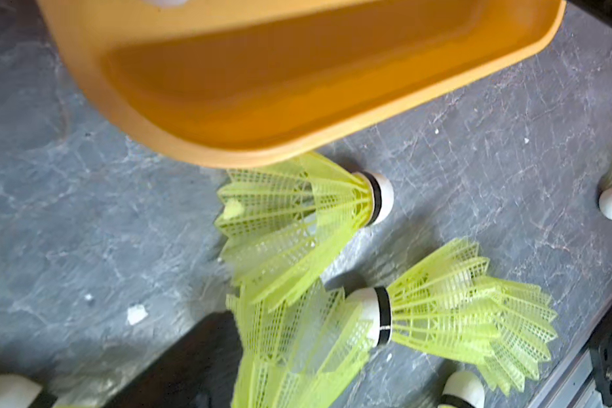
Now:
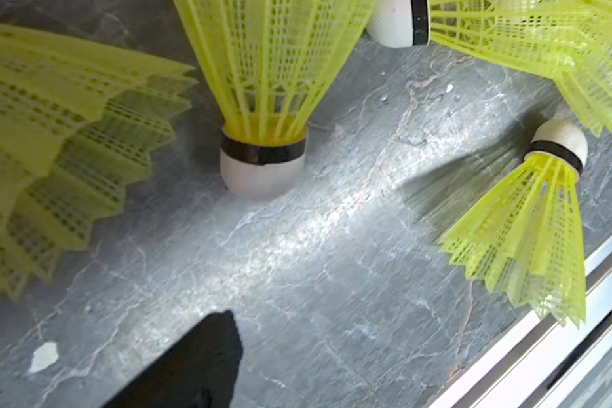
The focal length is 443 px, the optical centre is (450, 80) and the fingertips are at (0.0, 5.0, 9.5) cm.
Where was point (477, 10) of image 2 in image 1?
[424, 313]
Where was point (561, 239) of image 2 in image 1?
out of view
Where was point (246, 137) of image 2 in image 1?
out of view
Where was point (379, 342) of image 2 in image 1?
out of view
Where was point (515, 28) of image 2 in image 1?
[449, 325]
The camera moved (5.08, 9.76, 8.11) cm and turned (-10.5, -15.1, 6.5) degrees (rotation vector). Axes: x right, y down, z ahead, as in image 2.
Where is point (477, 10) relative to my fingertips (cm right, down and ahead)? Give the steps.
Same point in image 1: (424, 313)
Lens distortion: small, but non-square pixels can throw off triangulation
Depth ≈ 16.4 cm
Right of the camera ≈ 1.0 cm
Down from the camera ≈ -2.4 cm
Offset = (right, down, depth) − fingertips = (1.0, -2.4, 16.4) − (0.0, 5.0, 9.5) = (1.0, -7.4, 6.9) cm
If I closed now, would that point be between the fingertips? no
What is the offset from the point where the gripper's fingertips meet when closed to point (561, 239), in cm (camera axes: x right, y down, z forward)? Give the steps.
Same point in image 1: out of view, so can't triangulate
Depth ≈ 17.1 cm
Right of the camera ≈ 4.3 cm
Down from the camera ≈ 5.8 cm
Offset = (right, down, depth) − fingertips = (4.3, 5.8, 17.1) − (0.0, 5.0, 9.5) = (4.3, 0.8, 7.6) cm
If I closed now, would that point be between the fingertips? no
